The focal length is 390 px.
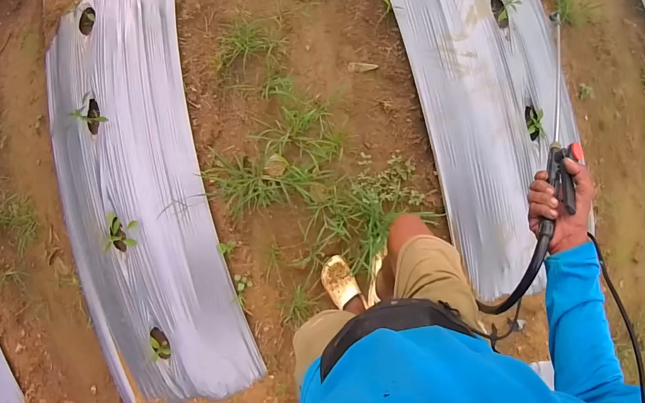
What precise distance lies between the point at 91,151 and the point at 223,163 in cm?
48.2

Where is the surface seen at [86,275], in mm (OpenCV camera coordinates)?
(-909, 260, 1257)

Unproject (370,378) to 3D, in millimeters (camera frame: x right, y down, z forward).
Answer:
(52, 201, 405)

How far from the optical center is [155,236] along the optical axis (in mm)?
1171

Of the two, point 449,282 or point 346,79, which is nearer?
point 449,282

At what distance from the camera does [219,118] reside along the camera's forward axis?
4.349 ft

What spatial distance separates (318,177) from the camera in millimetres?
1317

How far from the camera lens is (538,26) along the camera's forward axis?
45.71 inches

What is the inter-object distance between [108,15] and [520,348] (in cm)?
198.4

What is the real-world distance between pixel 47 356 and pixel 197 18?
1.623 metres

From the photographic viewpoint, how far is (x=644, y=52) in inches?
52.10

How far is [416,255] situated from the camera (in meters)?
0.725

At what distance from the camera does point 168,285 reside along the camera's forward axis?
116.3 cm

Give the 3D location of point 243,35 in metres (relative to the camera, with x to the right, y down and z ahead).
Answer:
(-0.299, -0.608, 1.307)

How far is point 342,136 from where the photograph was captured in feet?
4.401

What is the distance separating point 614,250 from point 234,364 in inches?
66.20

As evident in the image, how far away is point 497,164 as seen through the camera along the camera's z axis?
3.862 feet

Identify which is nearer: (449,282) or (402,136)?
(449,282)

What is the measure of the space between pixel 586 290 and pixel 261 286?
1.102 m

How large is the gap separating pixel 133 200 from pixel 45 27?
96.6 cm
